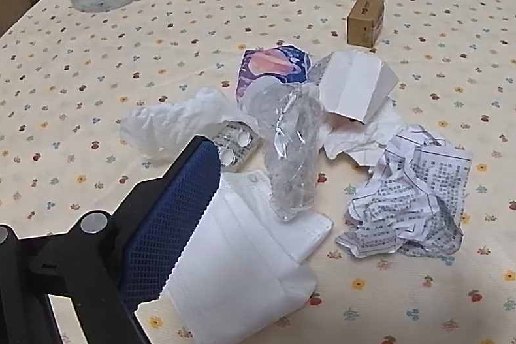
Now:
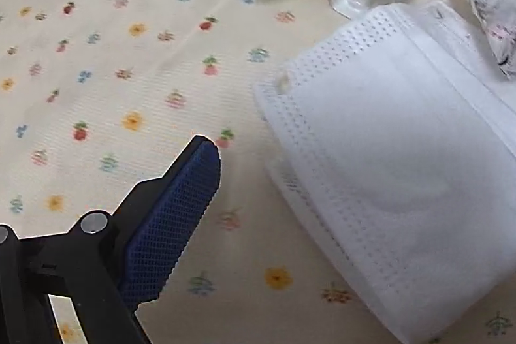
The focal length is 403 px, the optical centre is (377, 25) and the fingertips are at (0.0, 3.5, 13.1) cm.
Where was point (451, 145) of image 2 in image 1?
[235, 269]
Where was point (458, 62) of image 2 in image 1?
[255, 214]
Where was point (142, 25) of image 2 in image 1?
[84, 176]
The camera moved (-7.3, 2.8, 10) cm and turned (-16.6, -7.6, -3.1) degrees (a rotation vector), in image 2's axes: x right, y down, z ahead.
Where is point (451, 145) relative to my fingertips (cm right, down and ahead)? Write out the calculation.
Same point in image 1: (235, 269)
Lens distortion: too large to triangulate
Depth: about 11.1 cm
Right of the camera = (x - centre x) * depth / focal length = (451 - 377) * 11.1 / 403 = 2.0 cm
Down from the camera = (y - centre y) * depth / focal length = (145 - 25) * 11.1 / 403 = 3.3 cm
Offset = (right, down, depth) - fingertips = (2.0, 3.3, 11.1) - (0.0, 3.5, 13.1) = (2.0, -0.2, -2.0) cm
Between the fingers? maybe
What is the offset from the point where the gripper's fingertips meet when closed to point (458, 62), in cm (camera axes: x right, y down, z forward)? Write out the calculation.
Same point in image 1: (255, 214)
Lens distortion: too large to triangulate
Depth: about 13.6 cm
Right of the camera = (x - centre x) * depth / focal length = (458 - 377) * 13.6 / 403 = 2.7 cm
Down from the camera = (y - centre y) * depth / focal length = (62 - 25) * 13.6 / 403 = 1.2 cm
Offset = (right, down, depth) - fingertips = (2.7, 1.2, 13.6) - (0.0, 3.5, 13.1) = (2.7, -2.3, 0.5) cm
Between the fingers? no
